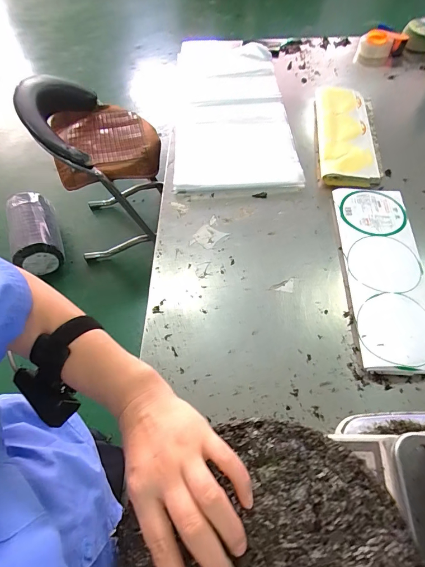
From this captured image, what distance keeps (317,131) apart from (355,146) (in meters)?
0.142

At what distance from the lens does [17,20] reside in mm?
1686

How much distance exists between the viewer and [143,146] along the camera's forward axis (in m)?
1.170

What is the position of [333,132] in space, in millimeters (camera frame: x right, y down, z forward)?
(386, -483, 1078)

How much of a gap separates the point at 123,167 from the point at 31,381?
0.991 meters

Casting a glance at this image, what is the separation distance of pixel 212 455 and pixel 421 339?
0.621 meters

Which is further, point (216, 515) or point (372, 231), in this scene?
point (372, 231)

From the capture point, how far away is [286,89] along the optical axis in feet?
4.144

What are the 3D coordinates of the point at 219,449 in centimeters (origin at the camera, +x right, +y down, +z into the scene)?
(0.5, 12.6, 25.5)

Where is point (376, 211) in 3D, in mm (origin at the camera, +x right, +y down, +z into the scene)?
(434, -191, 892)

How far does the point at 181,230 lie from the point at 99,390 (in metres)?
0.636

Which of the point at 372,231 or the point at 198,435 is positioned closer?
the point at 198,435

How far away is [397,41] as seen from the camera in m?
1.375

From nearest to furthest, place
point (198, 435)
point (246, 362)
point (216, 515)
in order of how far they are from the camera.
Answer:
point (216, 515), point (198, 435), point (246, 362)

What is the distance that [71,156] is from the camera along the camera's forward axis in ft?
3.382

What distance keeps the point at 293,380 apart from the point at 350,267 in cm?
31.9

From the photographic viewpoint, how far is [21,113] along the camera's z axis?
1004mm

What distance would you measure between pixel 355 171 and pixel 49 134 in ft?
2.970

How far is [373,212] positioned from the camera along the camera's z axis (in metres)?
0.888

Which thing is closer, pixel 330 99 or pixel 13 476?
pixel 13 476

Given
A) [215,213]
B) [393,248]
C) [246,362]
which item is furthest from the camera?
[215,213]

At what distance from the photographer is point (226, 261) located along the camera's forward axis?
2.764 feet

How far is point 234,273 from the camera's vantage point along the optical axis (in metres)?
0.829
